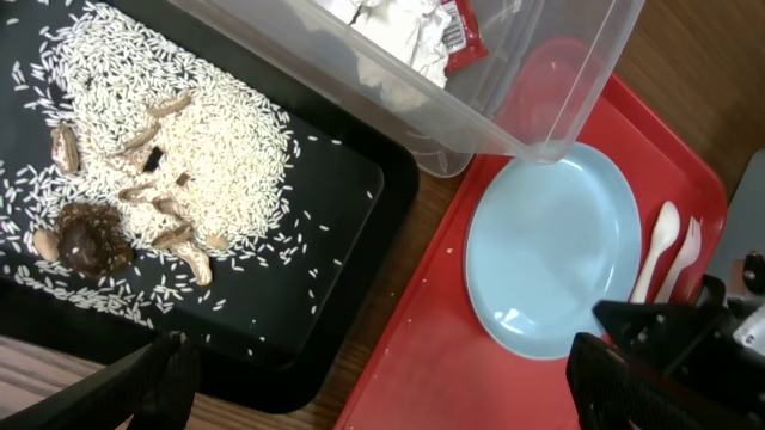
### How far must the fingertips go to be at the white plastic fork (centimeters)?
Approximately 44.1 centimeters.

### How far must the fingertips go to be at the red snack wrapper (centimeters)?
Approximately 25.6 centimeters.

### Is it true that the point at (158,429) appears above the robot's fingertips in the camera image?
No.

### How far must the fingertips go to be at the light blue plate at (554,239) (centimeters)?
Approximately 29.3 centimeters.

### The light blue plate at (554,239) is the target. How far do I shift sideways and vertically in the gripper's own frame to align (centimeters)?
15.2 centimeters right, 9.8 centimeters down.

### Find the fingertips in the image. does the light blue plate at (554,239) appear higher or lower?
Higher.

